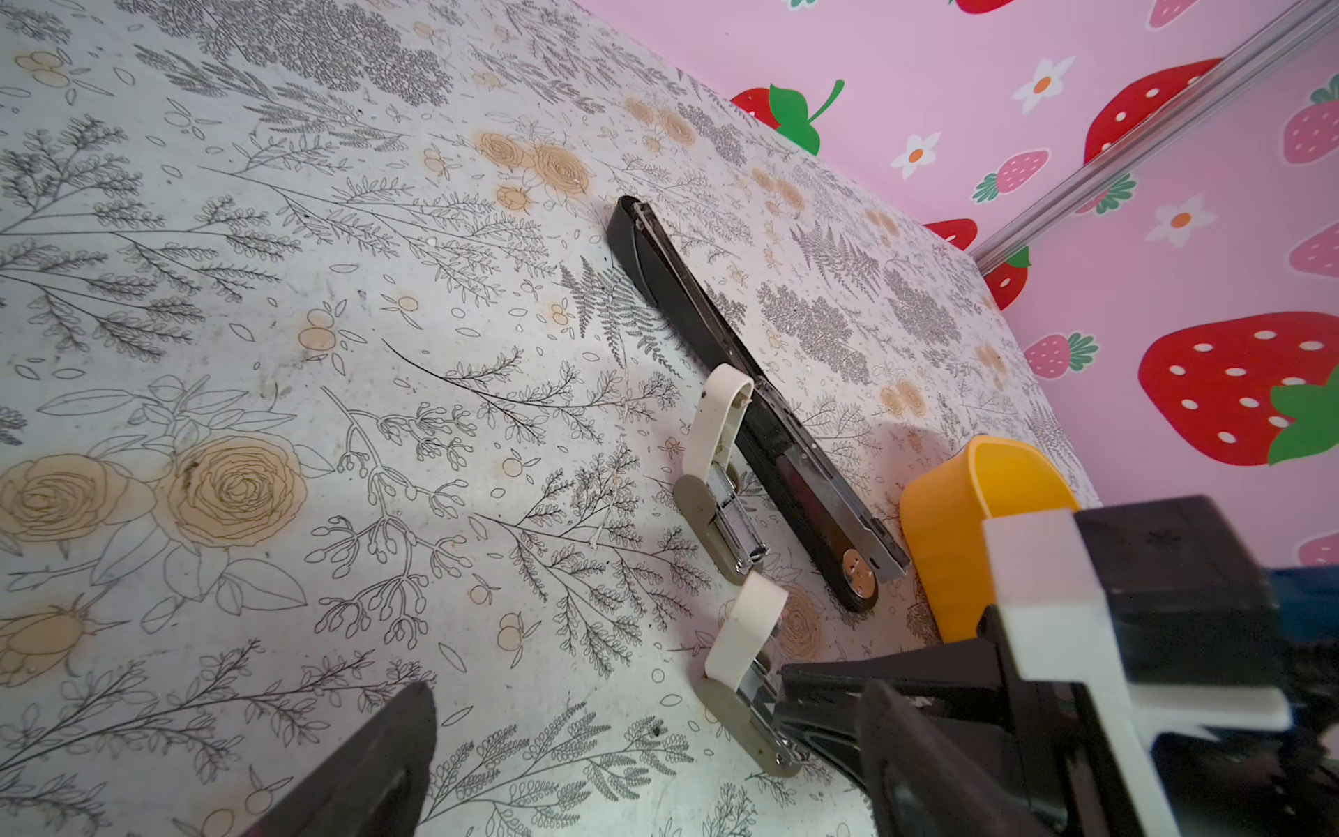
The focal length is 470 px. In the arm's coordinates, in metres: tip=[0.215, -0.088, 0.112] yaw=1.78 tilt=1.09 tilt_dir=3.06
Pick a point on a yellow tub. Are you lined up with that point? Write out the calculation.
Yellow tub: at (942, 522)
Going straight down, the gripper lands at: (508, 728)
Error right in the picture ~ 0.270 m
Error up in the picture ~ 0.113 m
Picture right, in the arm's axes = (cos(yaw), sin(yaw)) = (cos(1.78), sin(1.78)) = (-0.208, 0.978)
Picture up, in the arm's axes = (-sin(yaw), cos(yaw)) = (-0.978, -0.208)
Move = error right * picture right + error up * picture up = 0.270 * (-0.208, 0.978) + 0.113 * (-0.978, -0.208) = (-0.167, 0.241) m
New position = tip + move = (0.215, -0.088) + (-0.167, 0.241) = (0.048, 0.153) m
Distance to move = sqrt((-0.167)**2 + 0.241**2) = 0.293 m
Lined up (within 0.02 m)? 0.293 >= 0.02, so no
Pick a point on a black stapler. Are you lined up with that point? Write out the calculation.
Black stapler: at (696, 311)
Going straight down, the gripper lands at: (508, 728)
Error right in the picture ~ 0.079 m
Error up in the picture ~ 0.211 m
Picture right, in the arm's axes = (cos(yaw), sin(yaw)) = (cos(1.78), sin(1.78)) = (-0.208, 0.978)
Picture up, in the arm's axes = (-sin(yaw), cos(yaw)) = (-0.978, -0.208)
Move = error right * picture right + error up * picture up = 0.079 * (-0.208, 0.978) + 0.211 * (-0.978, -0.208) = (-0.223, 0.033) m
New position = tip + move = (0.215, -0.088) + (-0.223, 0.033) = (-0.008, -0.055) m
Distance to move = sqrt((-0.223)**2 + 0.033**2) = 0.225 m
Lined up (within 0.02 m)? 0.225 >= 0.02, so no
